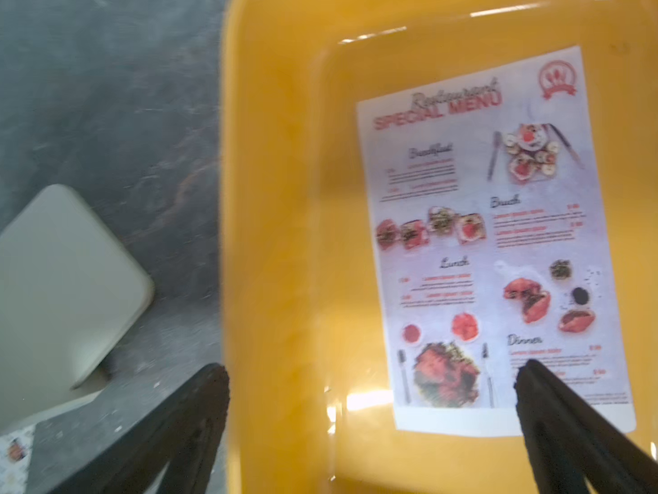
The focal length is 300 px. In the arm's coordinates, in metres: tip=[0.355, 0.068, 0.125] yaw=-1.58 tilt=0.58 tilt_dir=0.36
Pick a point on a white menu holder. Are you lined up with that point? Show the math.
White menu holder: pixel (47, 297)
Spot straight below the gripper: (411, 310)
Gap right in the image ≈ -0.328 m
Gap up in the image ≈ -0.009 m (measured in the arm's xy plane; from this camera angle, the point appears above the landing spot)
Image right, in the arm's axes = (cos(yaw), sin(yaw)) = (cos(-1.58), sin(-1.58)) = (-0.009, -1.000)
Image up, in the arm's axes = (-sin(yaw), cos(yaw)) = (1.000, -0.009)
Move = gap right × image right + gap up × image up = -0.328 × (-0.009, -1.000) + (-0.009) × (1.000, -0.009) = (-0.006, 0.328) m
Target = tip + move = (0.355, 0.068) + (-0.006, 0.328) = (0.349, 0.396) m
Length of the move = √((-0.006)² + 0.328²) = 0.328 m
Lined up (within 0.02 m)? 0.328 ≥ 0.02, so no
